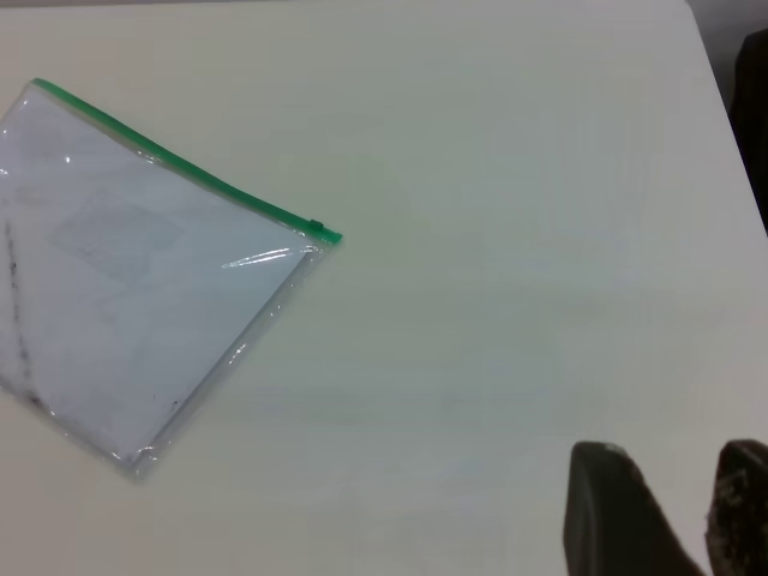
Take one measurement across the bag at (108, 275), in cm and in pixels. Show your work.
Actual size ≈ 23.2 cm
Edges: (29, 401), (183, 159)
Size in the image = √((183 − 29)² + (401 − 159)²) = 287 px
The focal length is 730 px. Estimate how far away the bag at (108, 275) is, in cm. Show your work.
Distance = focal length × actual size / size in the image = 730 × 23.2 / 287 = 59.0 cm
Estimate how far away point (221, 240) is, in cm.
59.2
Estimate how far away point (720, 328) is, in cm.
53.5
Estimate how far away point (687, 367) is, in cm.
52.1
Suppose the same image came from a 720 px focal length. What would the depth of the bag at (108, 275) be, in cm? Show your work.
Distance = focal length × actual size / size in the image = 720 × 23.2 / 287 = 58.2 cm
